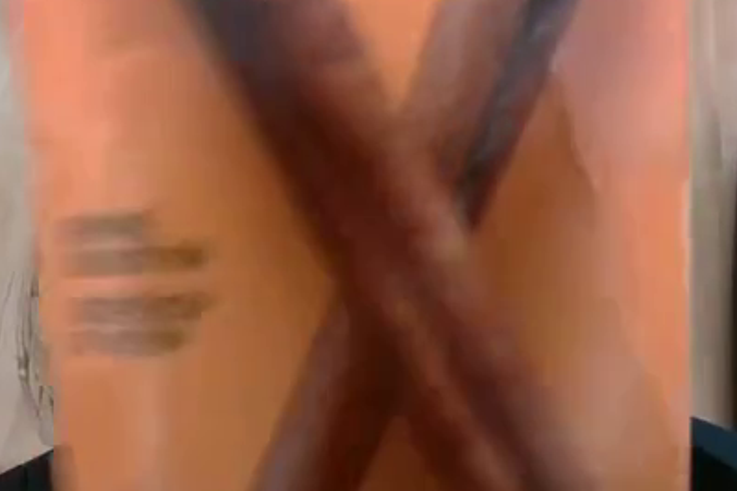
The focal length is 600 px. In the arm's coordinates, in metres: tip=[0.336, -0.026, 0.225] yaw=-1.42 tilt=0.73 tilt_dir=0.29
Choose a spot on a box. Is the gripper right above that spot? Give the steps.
Box: at (368, 305)
Going straight down, the gripper lands at: (406, 411)
Error right in the picture ≈ -0.002 m
Error up in the picture ≈ 0.001 m
Picture right, in the arm's axes = (cos(yaw), sin(yaw)) = (cos(-1.42), sin(-1.42)) = (0.150, -0.989)
Picture up, in the arm's axes = (-sin(yaw), cos(yaw)) = (0.989, 0.150)
Move = error right × picture right + error up × picture up = -0.002 × (0.150, -0.989) + 0.001 × (0.989, 0.150) = (0.001, 0.002) m
Goal = tip + move = (0.336, -0.026) + (0.001, 0.002) = (0.337, -0.024) m
Distance to move = √(0.001² + 0.002²) = 0.002 m
Lined up (within 0.02 m)? 0.002 < 0.02, so yes
